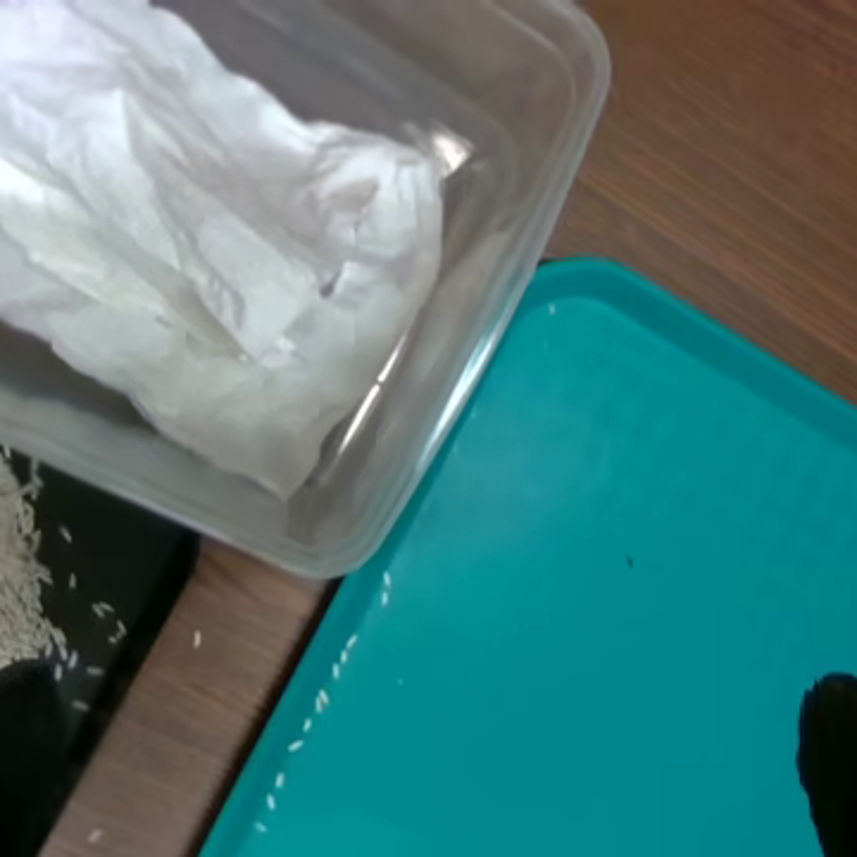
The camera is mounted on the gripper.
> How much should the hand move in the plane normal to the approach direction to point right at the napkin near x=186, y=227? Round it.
Left by 8cm; up by 2cm.
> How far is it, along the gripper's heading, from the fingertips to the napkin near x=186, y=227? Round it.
18cm.
